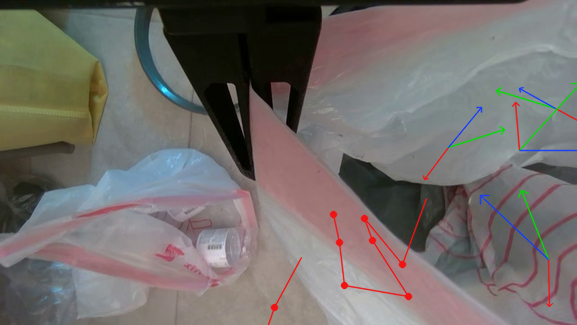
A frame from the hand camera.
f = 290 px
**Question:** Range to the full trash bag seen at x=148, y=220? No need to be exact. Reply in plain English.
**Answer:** Along the camera's viewing axis, the full trash bag seen at x=148, y=220 is 38 centimeters out.

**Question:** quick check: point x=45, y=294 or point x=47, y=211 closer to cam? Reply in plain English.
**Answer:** In the comparison between point x=45, y=294 and point x=47, y=211, the closer to the camera is point x=47, y=211.

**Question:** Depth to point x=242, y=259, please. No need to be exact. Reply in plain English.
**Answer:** From where the picture was taken, point x=242, y=259 is about 47 centimeters away.

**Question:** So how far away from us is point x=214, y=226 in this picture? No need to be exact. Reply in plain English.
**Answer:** From the viewpoint of this photo, point x=214, y=226 is 48 centimeters away.

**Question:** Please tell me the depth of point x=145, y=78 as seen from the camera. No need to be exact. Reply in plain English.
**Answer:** In this image, the depth of point x=145, y=78 is roughly 50 centimeters.

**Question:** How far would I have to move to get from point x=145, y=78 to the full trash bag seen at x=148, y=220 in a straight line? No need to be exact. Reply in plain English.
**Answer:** Going straight from point x=145, y=78 to the full trash bag seen at x=148, y=220 covers 26 centimeters.

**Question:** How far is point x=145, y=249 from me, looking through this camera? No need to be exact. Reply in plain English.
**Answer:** The depth of point x=145, y=249 is 39 centimeters.

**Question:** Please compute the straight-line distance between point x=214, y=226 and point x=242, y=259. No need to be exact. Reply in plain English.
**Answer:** As the crow flies, point x=214, y=226 to point x=242, y=259 is 7 centimeters.

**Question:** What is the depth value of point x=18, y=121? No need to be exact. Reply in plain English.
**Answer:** Point x=18, y=121 is at a depth of 38 centimeters.

